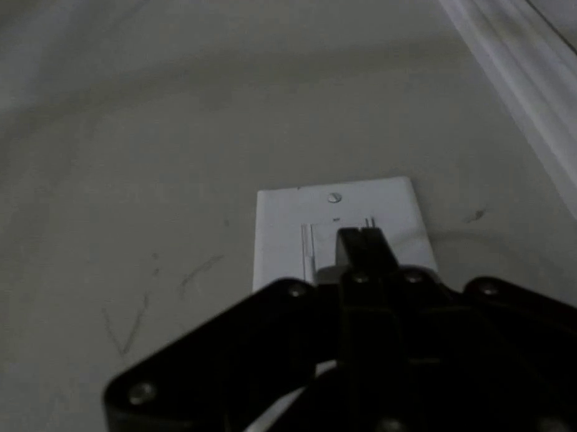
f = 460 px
**How far does the spot at pixel (x=507, y=130) lie from the point of view of this shot in cm? Leave out the unit.**
25.4

**Does the gap between the lens and the spot at pixel (x=118, y=328) exceed 42 cm? Answer yes or no.**
no

**For this image, determine the depth of the spot at pixel (x=19, y=333). Answer in cm. Leave out the unit.**
19.7

**What is the Euclidean distance between the spot at pixel (x=19, y=333) and the spot at pixel (x=394, y=242) in cm? Leave out the unit.**
16.9

